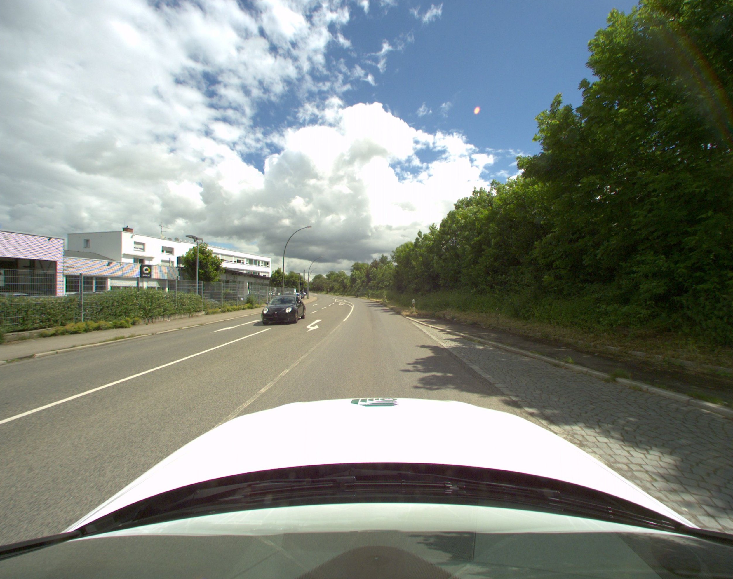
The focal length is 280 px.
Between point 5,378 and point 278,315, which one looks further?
point 278,315

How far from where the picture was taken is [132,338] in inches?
399

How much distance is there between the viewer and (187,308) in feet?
54.4

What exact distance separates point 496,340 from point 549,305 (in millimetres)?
3577

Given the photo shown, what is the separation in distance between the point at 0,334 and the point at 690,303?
1759 centimetres

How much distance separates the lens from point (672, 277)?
6.32 meters

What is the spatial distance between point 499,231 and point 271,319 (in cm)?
1236

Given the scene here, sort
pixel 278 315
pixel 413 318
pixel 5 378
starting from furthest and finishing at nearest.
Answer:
pixel 413 318 → pixel 278 315 → pixel 5 378

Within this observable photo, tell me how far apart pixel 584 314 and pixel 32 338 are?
17311 mm

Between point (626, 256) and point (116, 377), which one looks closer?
point (116, 377)

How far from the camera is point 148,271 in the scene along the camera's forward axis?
117 ft

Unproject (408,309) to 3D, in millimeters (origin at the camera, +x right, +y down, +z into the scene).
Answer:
(3364, 1565, 22232)

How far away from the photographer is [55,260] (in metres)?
27.6

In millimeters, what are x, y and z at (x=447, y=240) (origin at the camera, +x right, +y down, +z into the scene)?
(6590, -3853, 22755)

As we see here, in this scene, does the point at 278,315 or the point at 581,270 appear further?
the point at 278,315

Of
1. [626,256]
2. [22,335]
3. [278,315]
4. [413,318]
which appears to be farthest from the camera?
[413,318]

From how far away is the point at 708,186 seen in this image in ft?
16.9

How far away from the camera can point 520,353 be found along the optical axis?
7.04 meters

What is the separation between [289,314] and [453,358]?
9.60 meters

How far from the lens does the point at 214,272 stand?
71.3ft

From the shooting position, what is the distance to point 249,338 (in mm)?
9588

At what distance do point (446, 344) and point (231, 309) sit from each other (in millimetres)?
18380

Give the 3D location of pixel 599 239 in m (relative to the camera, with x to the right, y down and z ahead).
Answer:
(7.22, -1.54, 8.66)
